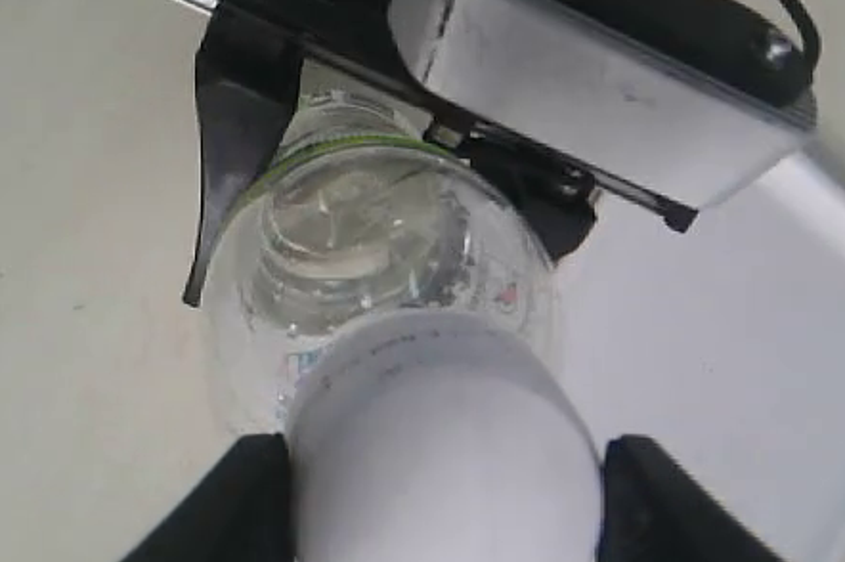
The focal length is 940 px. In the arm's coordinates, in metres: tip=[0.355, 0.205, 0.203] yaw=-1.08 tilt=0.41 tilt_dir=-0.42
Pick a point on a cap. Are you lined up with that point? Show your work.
Cap: at (440, 520)
Spot straight below the gripper: (220, 269)
Error right in the image ≈ -0.010 m (measured in the arm's xy plane; from this camera angle, the point appears right of the landing spot)
Error up in the image ≈ 0.007 m (measured in the arm's xy plane; from this camera angle, the point appears below the landing spot)
Image right, in the arm's axes = (cos(yaw), sin(yaw)) = (cos(-1.08), sin(-1.08)) = (0.471, -0.882)
Image up, in the arm's axes = (-sin(yaw), cos(yaw)) = (0.882, 0.471)
Move = error right × image right + error up × image up = -0.010 × (0.471, -0.882) + 0.007 × (0.882, 0.471) = (0.001, 0.012) m
New position = tip + move = (0.355, 0.205) + (0.001, 0.012) = (0.356, 0.217) m
Distance to move = √(0.001² + 0.012²) = 0.012 m
Lined up (within 0.02 m)? 0.012 < 0.02, so yes
